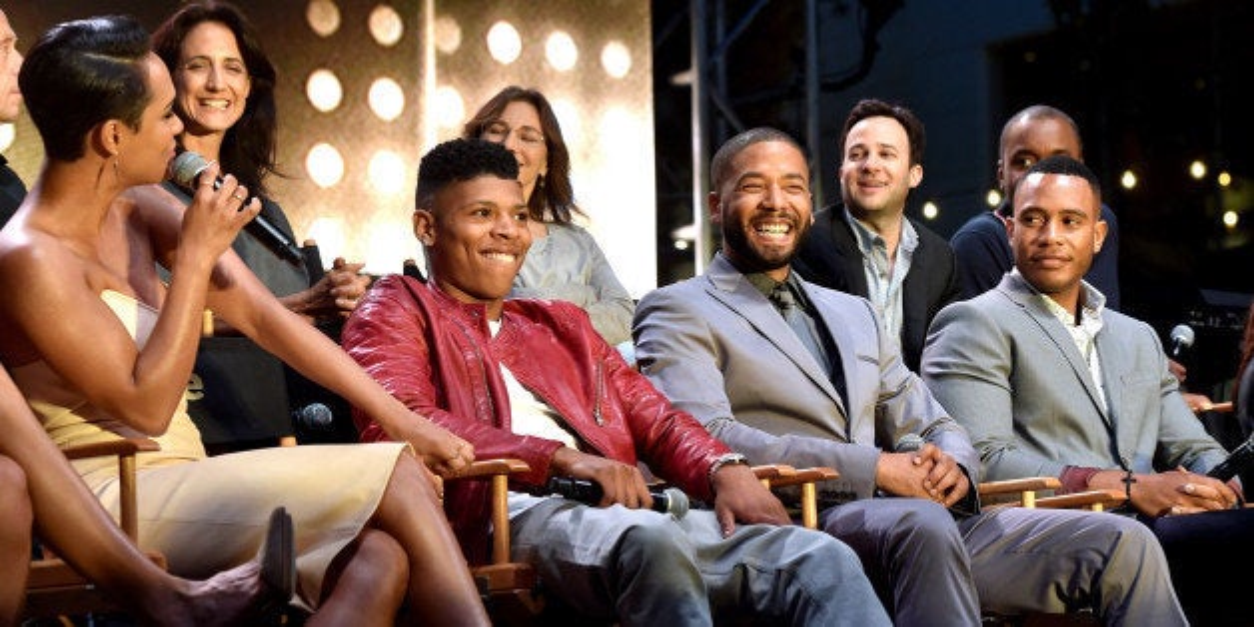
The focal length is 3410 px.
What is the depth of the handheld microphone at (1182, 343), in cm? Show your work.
Edges: (1182, 323), (1182, 358)
Physical size parallel to the image plane ≈ 8.6 cm
Size in the image = 358 − 323 = 35 px
Distance = focal length × physical size ÷ size in the image = 3410 × 8.6 ÷ 35 = 837.9 cm
